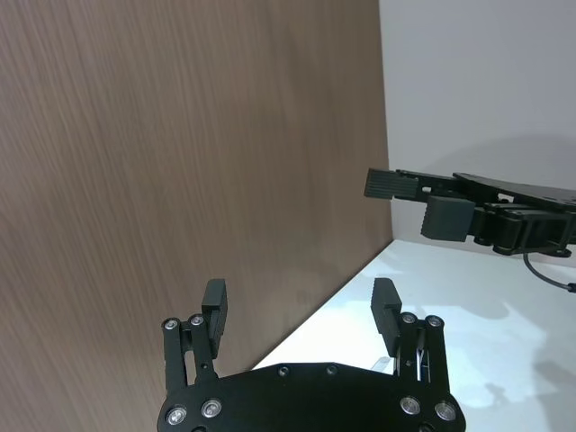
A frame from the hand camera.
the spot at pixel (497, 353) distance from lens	0.472m
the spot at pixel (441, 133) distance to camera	0.686m
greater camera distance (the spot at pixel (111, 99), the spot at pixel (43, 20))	The spot at pixel (111, 99)
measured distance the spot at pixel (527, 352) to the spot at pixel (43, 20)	0.639m
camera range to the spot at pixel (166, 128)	0.365m
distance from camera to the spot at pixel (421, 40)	0.641m
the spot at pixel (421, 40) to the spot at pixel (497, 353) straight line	0.535m
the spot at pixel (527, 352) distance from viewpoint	0.466m
